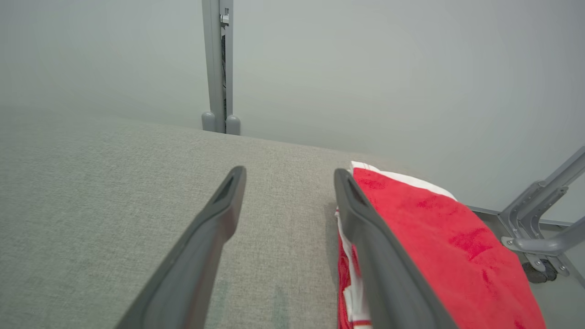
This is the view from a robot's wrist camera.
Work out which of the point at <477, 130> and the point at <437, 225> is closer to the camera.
the point at <437, 225>
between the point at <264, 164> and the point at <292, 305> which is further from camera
the point at <264, 164>
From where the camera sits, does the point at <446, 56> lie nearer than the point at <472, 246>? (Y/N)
N
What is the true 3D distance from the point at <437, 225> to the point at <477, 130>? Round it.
56 cm
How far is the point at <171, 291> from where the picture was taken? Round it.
6 cm
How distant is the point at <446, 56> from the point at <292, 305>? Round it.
60 cm
